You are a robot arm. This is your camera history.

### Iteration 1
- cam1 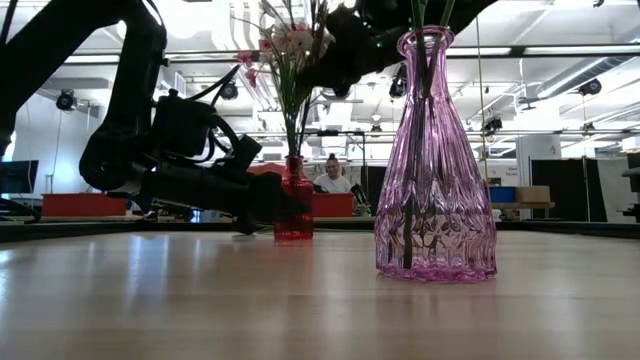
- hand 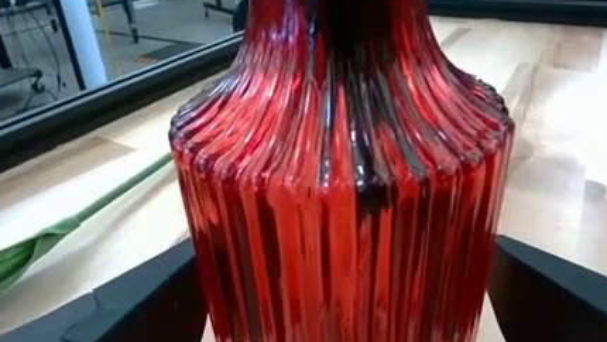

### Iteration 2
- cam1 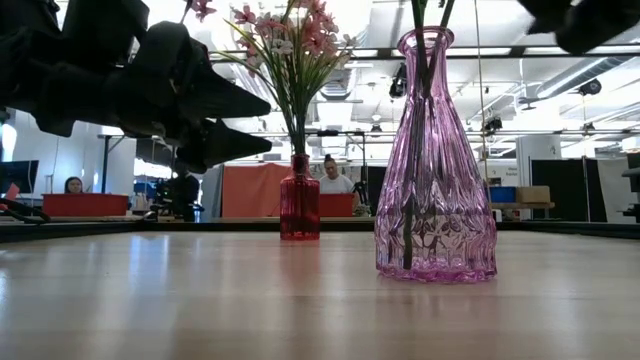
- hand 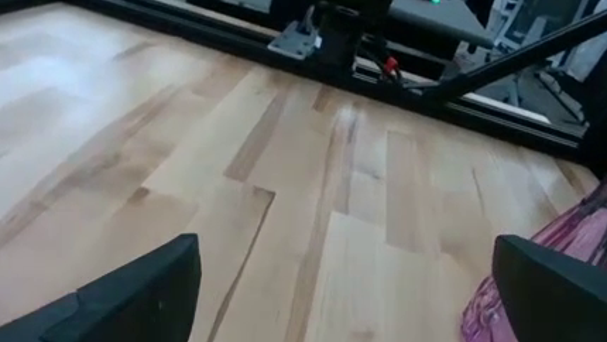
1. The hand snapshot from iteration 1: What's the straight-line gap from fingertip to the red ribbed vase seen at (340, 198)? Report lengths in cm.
5.3 centimetres
